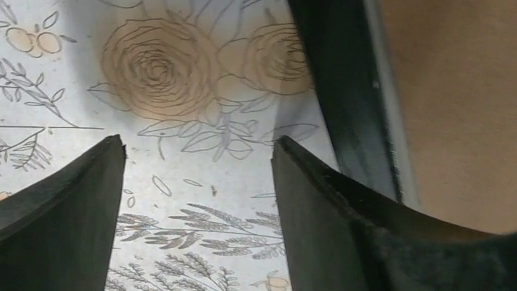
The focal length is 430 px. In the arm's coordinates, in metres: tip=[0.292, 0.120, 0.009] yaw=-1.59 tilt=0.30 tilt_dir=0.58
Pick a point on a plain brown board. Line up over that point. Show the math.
Plain brown board: pixel (491, 28)
Where the gripper would land: (200, 132)
Gap right in the image: about 0.074 m
Gap up in the image: about 0.053 m
Image right, in the arm's axes = (cos(yaw), sin(yaw)) = (cos(-1.59), sin(-1.59)) = (-0.019, -1.000)
Image up, in the arm's axes = (-sin(yaw), cos(yaw)) = (1.000, -0.019)
Move = gap right * image right + gap up * image up = 0.074 * (-0.019, -1.000) + 0.053 * (1.000, -0.019) = (0.052, -0.075) m
Target = tip + move = (0.292, 0.120) + (0.052, -0.075) = (0.344, 0.045) m
Length of the move = sqrt(0.052^2 + (-0.075)^2) = 0.091 m
Lined up already (within 0.02 m)? 0.091 >= 0.02, so no
